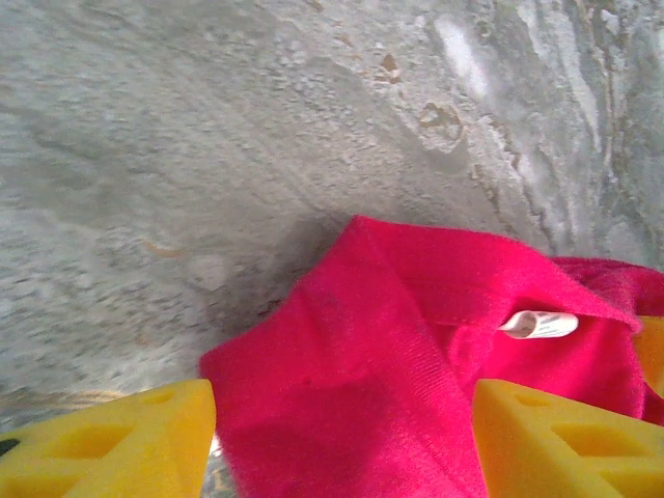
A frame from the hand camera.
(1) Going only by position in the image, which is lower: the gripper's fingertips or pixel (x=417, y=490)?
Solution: Pixel (x=417, y=490).
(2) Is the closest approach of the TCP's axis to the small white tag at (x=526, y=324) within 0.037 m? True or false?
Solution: False.
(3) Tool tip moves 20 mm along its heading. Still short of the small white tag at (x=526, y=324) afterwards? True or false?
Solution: True.
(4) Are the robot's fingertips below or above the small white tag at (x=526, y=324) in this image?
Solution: Below.
